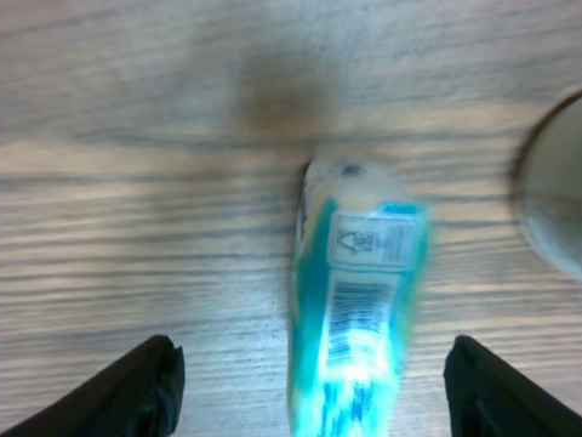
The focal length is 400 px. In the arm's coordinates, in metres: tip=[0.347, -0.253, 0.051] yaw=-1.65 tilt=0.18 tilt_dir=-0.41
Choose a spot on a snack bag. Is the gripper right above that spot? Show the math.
Snack bag: pixel (363, 223)
Going straight down, the gripper lands at: (295, 345)
Offset right in the picture ≈ 0.014 m
Offset up in the picture ≈ 0.034 m
Picture right, in the arm's axes = (cos(yaw), sin(yaw)) = (cos(-1.65), sin(-1.65)) = (-0.079, -0.997)
Picture up, in the arm's axes = (-sin(yaw), cos(yaw)) = (0.997, -0.079)
Move = offset right × picture right + offset up × picture up = 0.014 × (-0.079, -0.997) + 0.034 × (0.997, -0.079) = (0.033, -0.017) m
New position = tip + move = (0.347, -0.253) + (0.033, -0.017) = (0.380, -0.270) m
Distance to move = √(0.033² + (-0.017)²) = 0.037 m
Lined up (within 0.02 m)? 0.037 ≥ 0.02, so no
